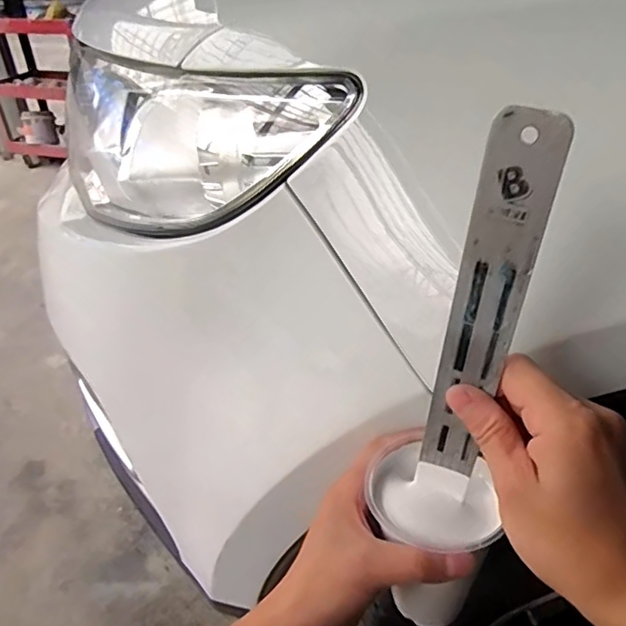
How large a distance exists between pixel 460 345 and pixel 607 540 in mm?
107

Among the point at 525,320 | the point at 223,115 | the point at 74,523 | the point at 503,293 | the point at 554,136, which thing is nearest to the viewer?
the point at 554,136

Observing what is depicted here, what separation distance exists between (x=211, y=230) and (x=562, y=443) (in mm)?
286

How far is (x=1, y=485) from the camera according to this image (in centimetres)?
123.4

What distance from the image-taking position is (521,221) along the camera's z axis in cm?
24.0

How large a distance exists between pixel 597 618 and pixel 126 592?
102.9cm

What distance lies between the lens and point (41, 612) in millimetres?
1017

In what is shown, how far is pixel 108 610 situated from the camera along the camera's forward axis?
102.9 centimetres

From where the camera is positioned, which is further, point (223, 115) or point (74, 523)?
point (74, 523)

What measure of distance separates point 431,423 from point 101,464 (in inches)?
48.28

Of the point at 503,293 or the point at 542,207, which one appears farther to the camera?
the point at 503,293

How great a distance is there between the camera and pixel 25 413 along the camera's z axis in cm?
143.8

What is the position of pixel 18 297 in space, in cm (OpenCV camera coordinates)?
(-95.5, -5.0, 179.6)

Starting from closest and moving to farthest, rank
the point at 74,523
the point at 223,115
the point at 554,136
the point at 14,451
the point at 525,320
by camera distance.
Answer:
the point at 554,136, the point at 525,320, the point at 223,115, the point at 74,523, the point at 14,451

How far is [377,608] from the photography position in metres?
0.595

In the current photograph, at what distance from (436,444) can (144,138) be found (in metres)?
0.419

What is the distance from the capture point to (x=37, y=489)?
48.31 inches

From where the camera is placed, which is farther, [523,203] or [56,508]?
[56,508]

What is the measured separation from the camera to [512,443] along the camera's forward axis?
0.274 m

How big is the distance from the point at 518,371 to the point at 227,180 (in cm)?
28.0

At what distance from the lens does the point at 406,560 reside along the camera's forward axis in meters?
0.305

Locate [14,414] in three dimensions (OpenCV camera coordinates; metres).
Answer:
(-0.770, 0.263, 1.429)

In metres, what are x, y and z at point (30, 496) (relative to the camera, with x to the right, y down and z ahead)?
(-0.619, 0.403, 1.213)
